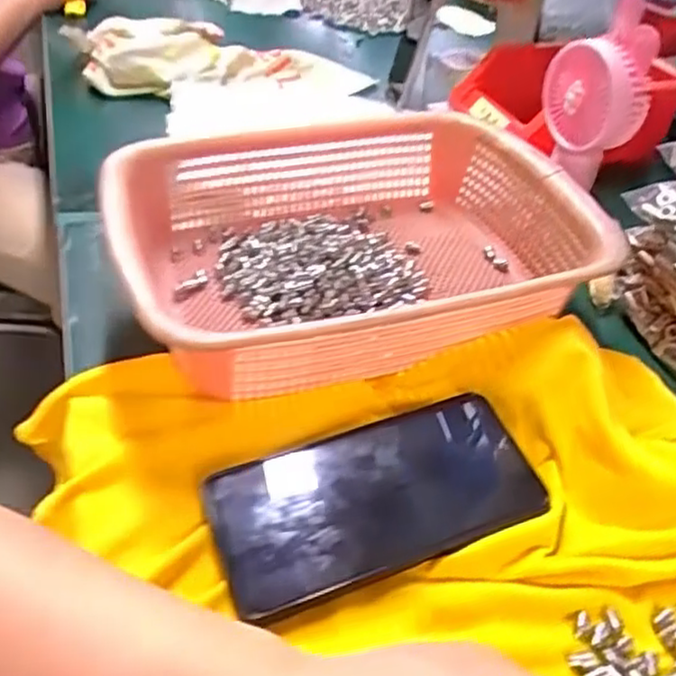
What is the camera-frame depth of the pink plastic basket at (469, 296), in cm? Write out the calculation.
Opposite edges: (122, 280), (622, 230)
Real size across the view ≈ 32.8 cm
Apparent size = √((622 - 122)² + (280 - 230)²) = 502 px
Focal length ≈ 700 px
Depth = focal length × real size / apparent size = 700 × 32.8 / 502 = 45.7 cm
